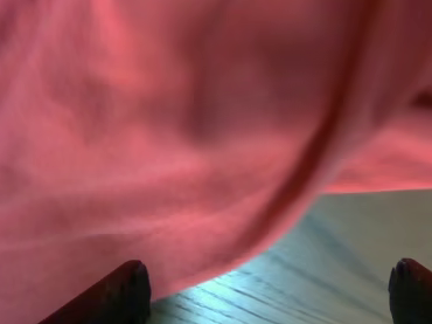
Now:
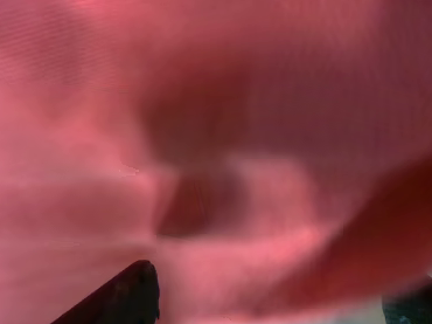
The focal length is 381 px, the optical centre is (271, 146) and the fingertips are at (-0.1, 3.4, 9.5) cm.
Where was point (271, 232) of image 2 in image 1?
[227, 205]
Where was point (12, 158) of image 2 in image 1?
[60, 173]
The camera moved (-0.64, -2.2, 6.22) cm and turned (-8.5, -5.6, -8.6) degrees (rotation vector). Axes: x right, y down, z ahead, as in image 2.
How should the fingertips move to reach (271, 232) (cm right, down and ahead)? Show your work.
In image 1: (227, 205)
Lens distortion: small
With the camera's turn undone = (227, 205) rotated by (8.5, 5.6, 8.6) degrees = (261, 144)
Shift in y = 144 - 232 = -88 px
Pixels from centre = 144 - 146 = -2 px
Depth = (focal length * move down - pixels from centre * move ahead) / shift = (381 * (-2.2) - (-2) * 6.22) / (-88) = (-838.2 - (-12.44)) / (-88) = -825.76 / (-88) = 9.4 cm
Right of the camera = (x - centre x) * depth / focal length = (271 - 271) * 9.4 / 381 = 0.0 cm
Down from the camera = (y - centre y) * depth / focal length = (232 - 146) * 9.4 / 381 = 2.1 cm
From the fingertips = (right, down, depth) - fingertips = (0.0, 2.1, 9.4) - (-0.1, 3.4, 9.5) = (0.1, -1.3, -0.1) cm
Is that point where the fingertips would close? maybe
